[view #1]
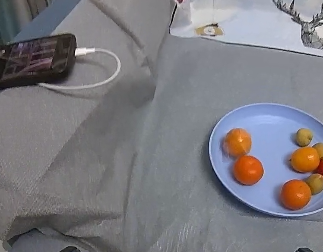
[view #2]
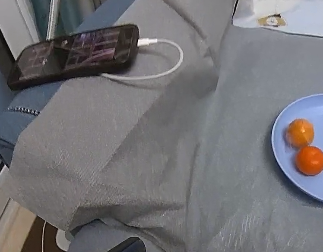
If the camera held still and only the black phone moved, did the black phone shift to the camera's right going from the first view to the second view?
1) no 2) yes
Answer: 2) yes
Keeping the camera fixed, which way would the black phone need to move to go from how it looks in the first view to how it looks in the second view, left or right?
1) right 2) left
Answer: 1) right
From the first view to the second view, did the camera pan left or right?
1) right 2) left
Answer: 2) left
